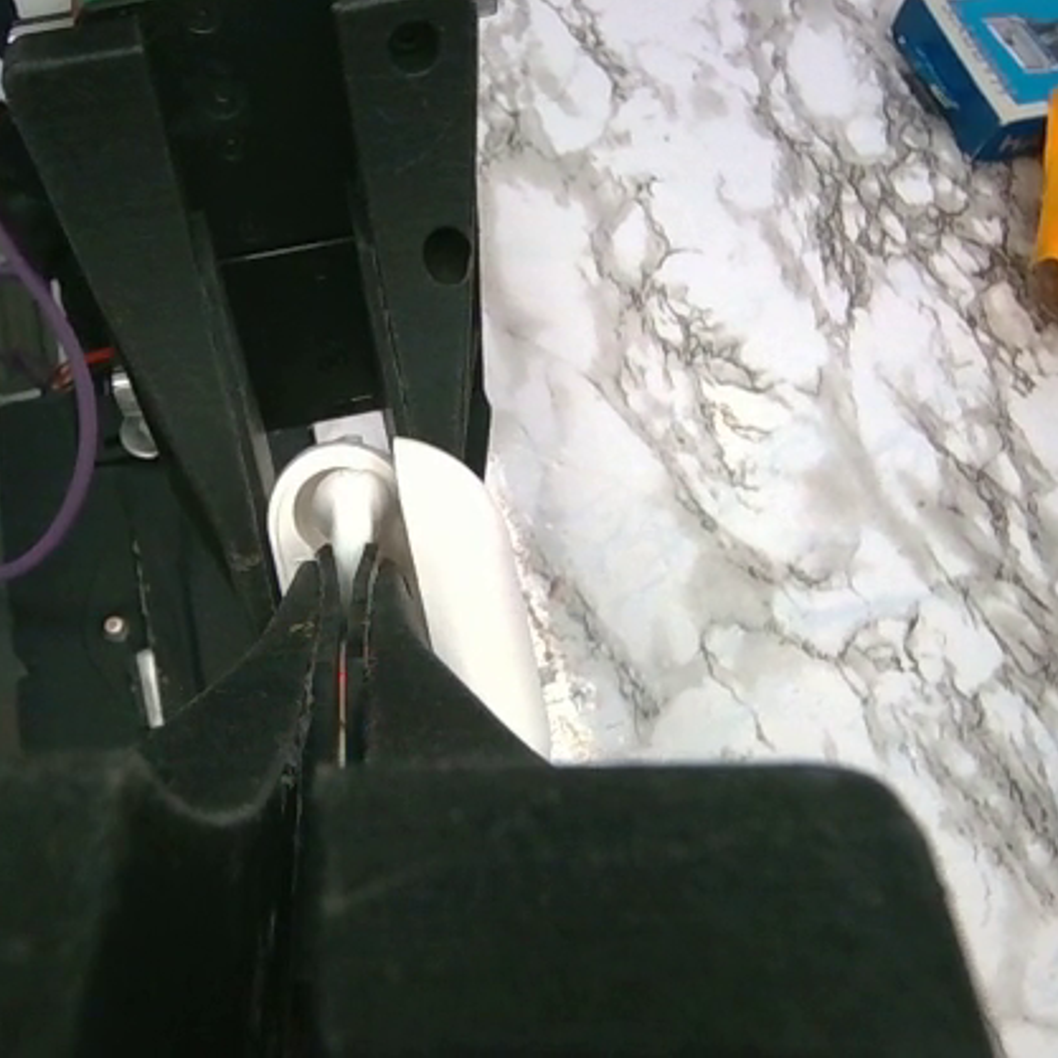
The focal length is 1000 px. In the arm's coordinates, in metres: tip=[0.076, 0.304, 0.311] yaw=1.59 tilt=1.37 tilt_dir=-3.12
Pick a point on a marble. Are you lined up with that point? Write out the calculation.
Marble: at (853, 506)
Going straight down, the gripper lands at: (395, 848)
Gap right in the image ≈ 0.219 m
Gap up in the image ≈ 0.149 m
Image right, in the arm's axes = (cos(yaw), sin(yaw)) = (cos(1.59), sin(1.59)) = (-0.019, 1.000)
Image up, in the arm's axes = (-sin(yaw), cos(yaw)) = (-1.000, -0.019)
Move = gap right · image right + gap up · image up = 0.219 · (-0.019, 1.000) + 0.149 · (-1.000, -0.019) = (-0.153, 0.216) m
Goal = tip + move = (0.076, 0.304) + (-0.153, 0.216) = (-0.077, 0.520) m
Distance to move = √((-0.153)² + 0.216²) = 0.265 m
Lined up (within 0.02 m)? 0.265 ≥ 0.02, so no
